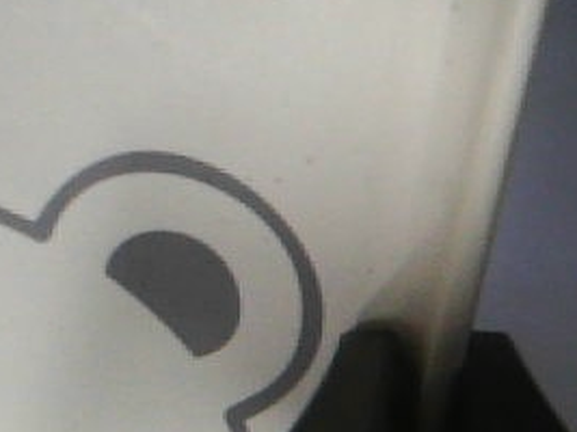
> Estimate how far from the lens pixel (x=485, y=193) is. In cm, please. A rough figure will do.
11 centimetres.
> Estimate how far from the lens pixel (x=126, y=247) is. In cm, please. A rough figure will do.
14 centimetres.
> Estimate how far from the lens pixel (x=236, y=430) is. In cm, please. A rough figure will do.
14 centimetres.
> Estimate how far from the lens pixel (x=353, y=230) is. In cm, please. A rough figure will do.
12 centimetres.
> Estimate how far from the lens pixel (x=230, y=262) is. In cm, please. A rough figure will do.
13 centimetres.
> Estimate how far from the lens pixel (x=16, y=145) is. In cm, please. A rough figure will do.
14 centimetres.
